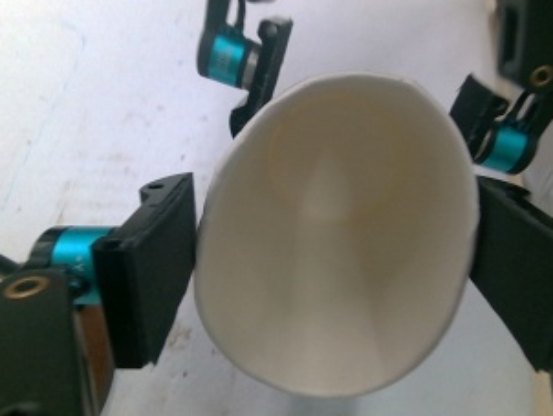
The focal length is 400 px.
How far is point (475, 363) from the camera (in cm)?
19.2
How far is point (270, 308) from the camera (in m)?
0.103
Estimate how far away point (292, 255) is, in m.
0.116
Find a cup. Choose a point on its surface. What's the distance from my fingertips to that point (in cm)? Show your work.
Where the fingertips would meet: at (327, 222), depth ≈ 11.4 cm
Cup: at (337, 228), depth ≈ 12.4 cm
Ahead = object depth - fingertip depth = 12.4 - 11.4 = 1.0 cm
Right of the fingertips ≈ 0.4 cm
Down from the fingertips ≈ 0.3 cm
Straight-line distance = √(ahead² + right² + down²) = √(1.0² + 0.4² + 0.3²) = 1.1 cm
